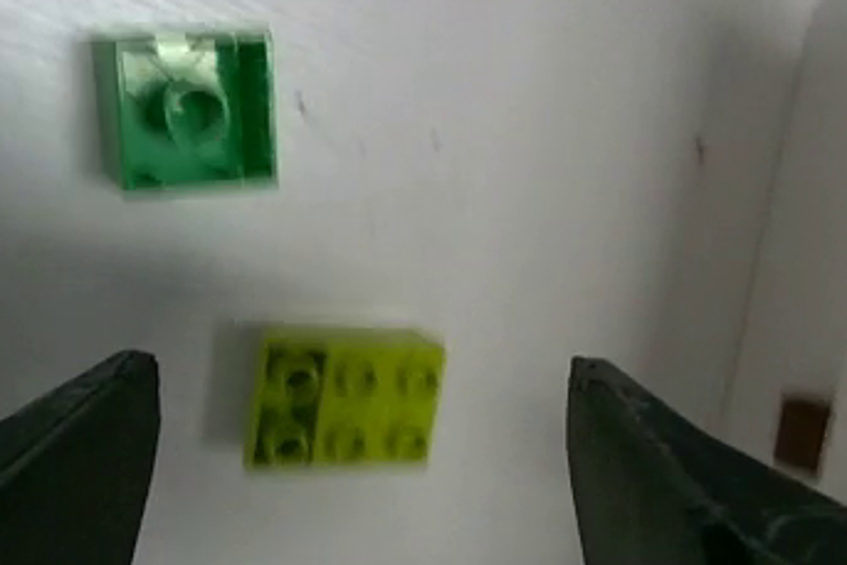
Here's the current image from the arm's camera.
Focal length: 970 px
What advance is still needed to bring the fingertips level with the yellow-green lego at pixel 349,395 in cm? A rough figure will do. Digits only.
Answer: 4
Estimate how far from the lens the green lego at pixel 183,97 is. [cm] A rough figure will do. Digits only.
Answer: 19
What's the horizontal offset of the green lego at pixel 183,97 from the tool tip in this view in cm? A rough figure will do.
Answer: 4 left
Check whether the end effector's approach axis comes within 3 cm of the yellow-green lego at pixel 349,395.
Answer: no
